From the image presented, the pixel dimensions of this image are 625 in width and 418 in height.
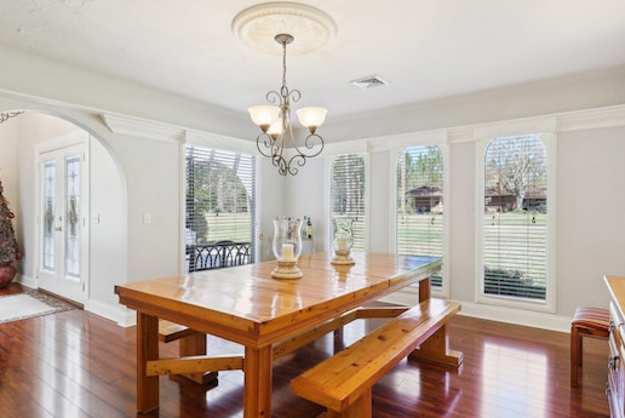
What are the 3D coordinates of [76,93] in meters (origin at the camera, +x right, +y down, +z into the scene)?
(-2.23, -1.09, 3.49)

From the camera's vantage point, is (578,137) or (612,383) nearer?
(612,383)

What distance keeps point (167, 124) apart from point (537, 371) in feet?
14.1

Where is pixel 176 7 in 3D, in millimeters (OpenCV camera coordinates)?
(-885, -1305, 2396)

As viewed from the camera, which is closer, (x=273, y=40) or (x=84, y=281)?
(x=273, y=40)

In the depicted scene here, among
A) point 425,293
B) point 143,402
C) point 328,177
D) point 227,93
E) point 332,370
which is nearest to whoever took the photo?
point 332,370

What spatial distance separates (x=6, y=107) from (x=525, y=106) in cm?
497

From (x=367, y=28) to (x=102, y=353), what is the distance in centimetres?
344

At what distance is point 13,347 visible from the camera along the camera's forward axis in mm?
3326

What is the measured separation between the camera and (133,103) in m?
3.96

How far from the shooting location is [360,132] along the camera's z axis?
522cm

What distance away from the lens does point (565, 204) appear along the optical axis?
151 inches

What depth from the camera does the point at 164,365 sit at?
218 cm

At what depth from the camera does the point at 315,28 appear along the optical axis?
257cm

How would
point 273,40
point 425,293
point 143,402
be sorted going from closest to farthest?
point 143,402 < point 273,40 < point 425,293

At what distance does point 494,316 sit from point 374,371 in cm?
291

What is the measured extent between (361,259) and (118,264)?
2.74 meters

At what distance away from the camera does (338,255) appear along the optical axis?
3.05 metres

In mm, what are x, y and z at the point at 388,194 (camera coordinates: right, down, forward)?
(1014, -195, 4968)

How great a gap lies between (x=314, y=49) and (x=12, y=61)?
254 centimetres

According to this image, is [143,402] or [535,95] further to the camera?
[535,95]

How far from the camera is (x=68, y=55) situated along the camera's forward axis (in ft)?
10.3

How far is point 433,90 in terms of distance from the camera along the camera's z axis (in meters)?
4.08
